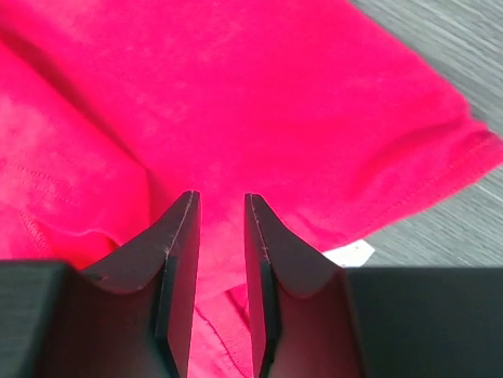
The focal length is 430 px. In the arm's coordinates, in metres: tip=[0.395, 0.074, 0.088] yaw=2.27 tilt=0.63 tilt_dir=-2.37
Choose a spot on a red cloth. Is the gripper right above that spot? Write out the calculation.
Red cloth: pixel (97, 54)
Where the gripper would land: (228, 155)
Gap right in the image ≈ -0.064 m
Gap up in the image ≈ 0.048 m
Image right, in the arm's axes = (cos(yaw), sin(yaw)) = (cos(2.27), sin(2.27)) = (-0.644, 0.765)
Image up, in the arm's axes = (-sin(yaw), cos(yaw)) = (-0.765, -0.644)
Move = gap right × image right + gap up × image up = -0.064 × (-0.644, 0.765) + 0.048 × (-0.765, -0.644) = (0.004, -0.080) m
Goal = tip + move = (0.395, 0.074) + (0.004, -0.080) = (0.399, -0.006) m
Length of the move = √(0.004² + (-0.080)²) = 0.080 m
Lined up (within 0.02 m)? 0.080 ≥ 0.02, so no
